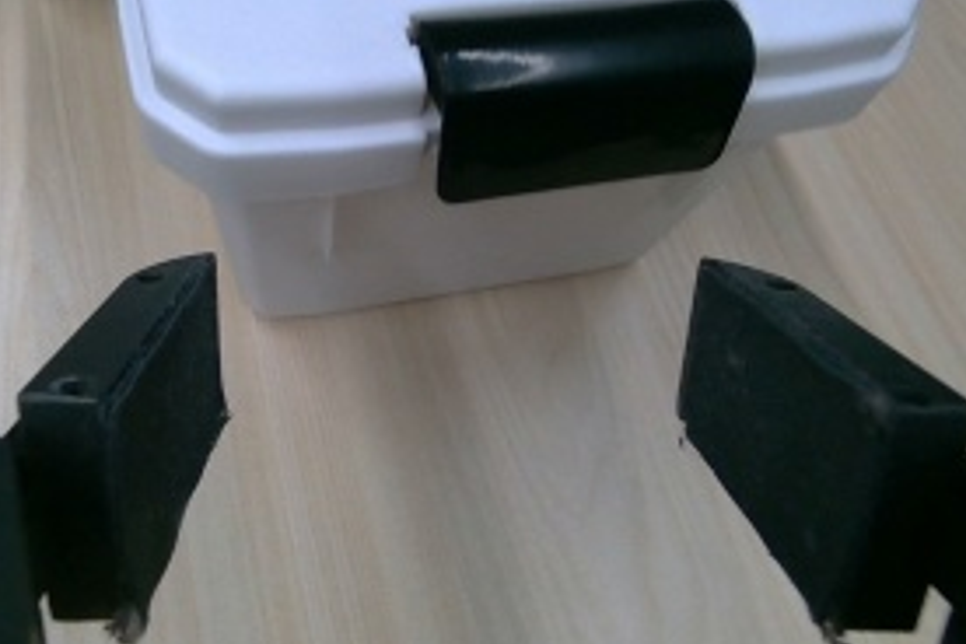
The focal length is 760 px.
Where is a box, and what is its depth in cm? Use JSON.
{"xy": [474, 43], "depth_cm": 14.7}
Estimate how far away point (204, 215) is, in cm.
28.8
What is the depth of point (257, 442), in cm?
25.6
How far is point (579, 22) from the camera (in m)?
0.152
